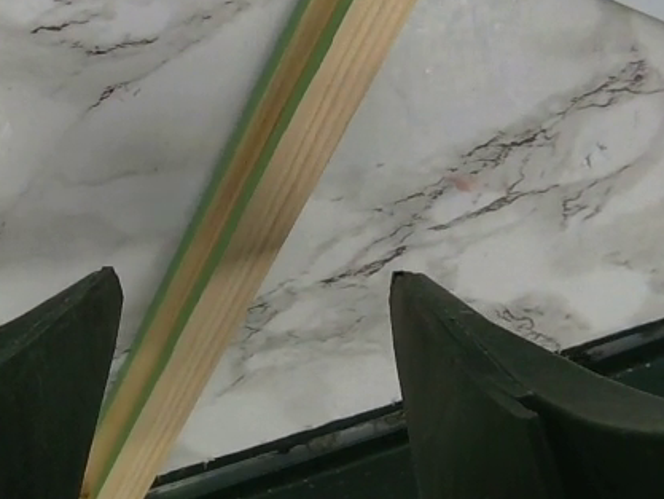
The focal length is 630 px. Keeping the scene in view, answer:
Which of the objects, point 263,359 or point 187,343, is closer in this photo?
point 187,343

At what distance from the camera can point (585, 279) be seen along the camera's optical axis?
0.25m

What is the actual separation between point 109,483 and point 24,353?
0.13 meters

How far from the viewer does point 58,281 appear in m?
0.18

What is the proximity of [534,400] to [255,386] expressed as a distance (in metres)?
0.16

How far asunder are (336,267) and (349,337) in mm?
31

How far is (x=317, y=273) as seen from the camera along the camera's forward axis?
0.21m

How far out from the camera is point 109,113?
15.9 centimetres

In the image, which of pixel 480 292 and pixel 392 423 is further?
pixel 392 423

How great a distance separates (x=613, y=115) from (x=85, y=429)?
18.6cm

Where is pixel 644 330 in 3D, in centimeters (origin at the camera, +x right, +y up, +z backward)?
(13.3, -3.4, -27.7)

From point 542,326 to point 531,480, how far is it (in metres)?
0.19

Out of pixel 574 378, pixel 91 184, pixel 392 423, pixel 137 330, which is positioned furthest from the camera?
pixel 392 423

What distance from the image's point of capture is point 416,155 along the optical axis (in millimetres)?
195

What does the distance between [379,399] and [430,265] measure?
0.201 feet

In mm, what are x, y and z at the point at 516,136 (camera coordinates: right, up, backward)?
(59, 37, -203)

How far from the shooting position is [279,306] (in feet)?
0.69

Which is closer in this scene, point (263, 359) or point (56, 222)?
point (56, 222)

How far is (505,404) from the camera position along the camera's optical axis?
7.8 cm

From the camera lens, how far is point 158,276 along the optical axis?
7.42 inches

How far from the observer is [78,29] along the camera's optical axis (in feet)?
0.48

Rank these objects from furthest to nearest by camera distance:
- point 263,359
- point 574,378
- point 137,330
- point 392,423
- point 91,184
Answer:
point 392,423 → point 263,359 → point 137,330 → point 91,184 → point 574,378

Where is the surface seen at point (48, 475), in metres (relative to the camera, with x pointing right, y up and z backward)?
(-0.046, -0.037, -0.100)
